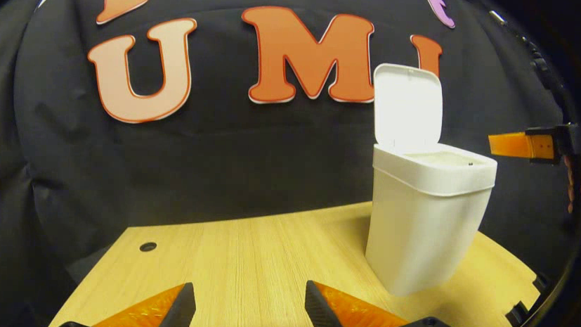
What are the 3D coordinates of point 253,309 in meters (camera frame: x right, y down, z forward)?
(-0.054, 0.296, 0.322)

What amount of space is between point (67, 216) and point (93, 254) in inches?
6.80

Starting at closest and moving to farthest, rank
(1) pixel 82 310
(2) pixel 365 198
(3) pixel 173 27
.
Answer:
(1) pixel 82 310, (3) pixel 173 27, (2) pixel 365 198

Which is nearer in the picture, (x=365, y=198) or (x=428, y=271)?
(x=428, y=271)

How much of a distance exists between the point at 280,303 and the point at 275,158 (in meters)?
0.420

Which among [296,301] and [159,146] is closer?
[296,301]

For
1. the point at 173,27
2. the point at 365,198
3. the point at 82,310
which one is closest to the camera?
the point at 82,310

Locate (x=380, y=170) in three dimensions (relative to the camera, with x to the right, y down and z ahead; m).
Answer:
(0.165, 0.010, 0.389)

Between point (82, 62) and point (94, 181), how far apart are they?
0.449m

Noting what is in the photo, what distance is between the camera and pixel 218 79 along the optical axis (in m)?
0.535

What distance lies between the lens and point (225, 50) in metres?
0.513

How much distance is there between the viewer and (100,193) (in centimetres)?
52.3

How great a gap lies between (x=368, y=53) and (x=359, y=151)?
346mm

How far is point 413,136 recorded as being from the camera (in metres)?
0.510

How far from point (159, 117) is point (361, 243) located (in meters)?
0.649

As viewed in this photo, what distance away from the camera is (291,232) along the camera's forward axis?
0.593m

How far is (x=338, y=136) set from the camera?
65.1 centimetres

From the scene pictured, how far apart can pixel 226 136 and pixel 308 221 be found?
366 mm

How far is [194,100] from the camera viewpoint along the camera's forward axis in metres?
0.534

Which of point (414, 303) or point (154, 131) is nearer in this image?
point (414, 303)

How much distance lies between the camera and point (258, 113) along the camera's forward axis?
58.1 centimetres

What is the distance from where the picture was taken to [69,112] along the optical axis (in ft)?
1.375

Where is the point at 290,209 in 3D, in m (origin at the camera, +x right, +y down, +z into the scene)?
(0.002, 0.160, 0.687)
